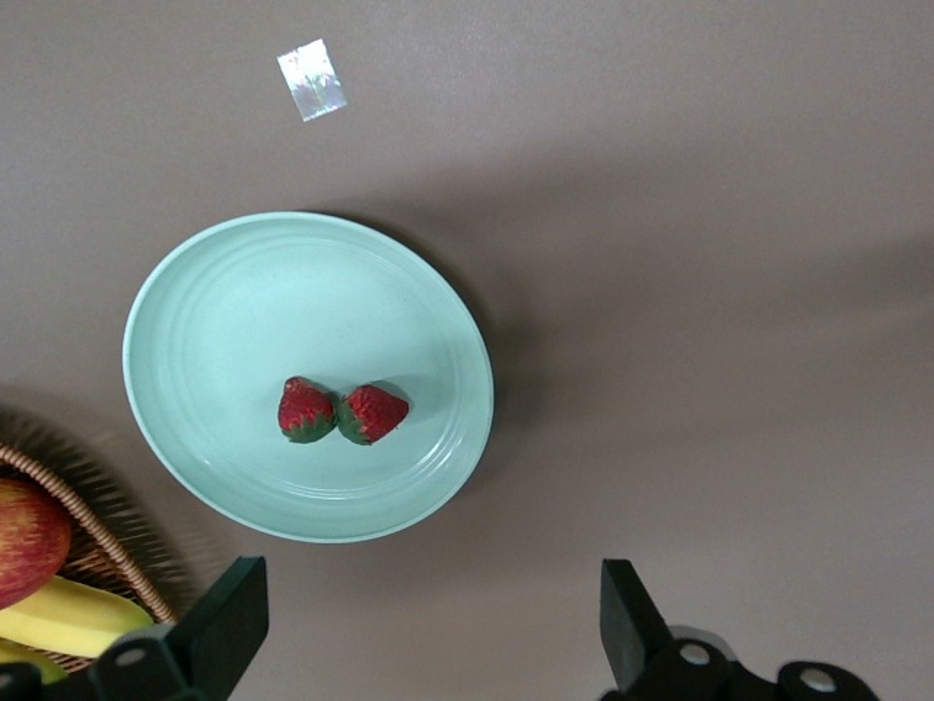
Vertical fingertip aim correction toward the banana (wrist cam):
Down.
Vertical fingertip aim correction toward the plate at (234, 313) (wrist cam):
Up.
the red apple forward offset from the fingertips along the tool axis:
141 mm.
lateral gap from the fingertips to the red apple:
Left by 237 mm.
L/R offset from the fingertips to the plate:
Left by 120 mm.
